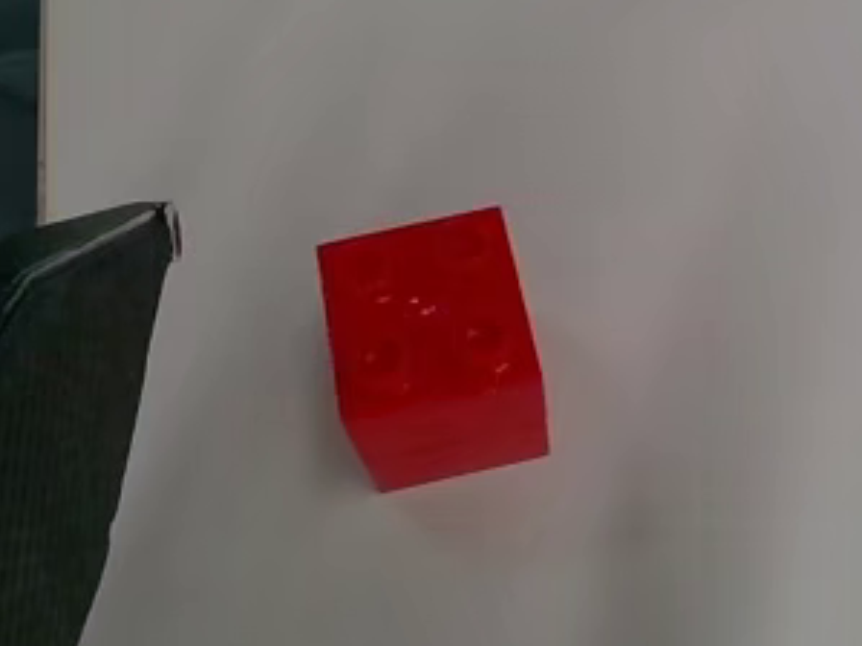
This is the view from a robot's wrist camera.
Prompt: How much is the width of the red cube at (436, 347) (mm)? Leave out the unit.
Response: 31

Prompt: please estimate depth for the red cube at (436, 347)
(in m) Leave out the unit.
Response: 0.172

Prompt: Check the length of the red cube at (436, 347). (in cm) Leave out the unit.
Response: 4.4

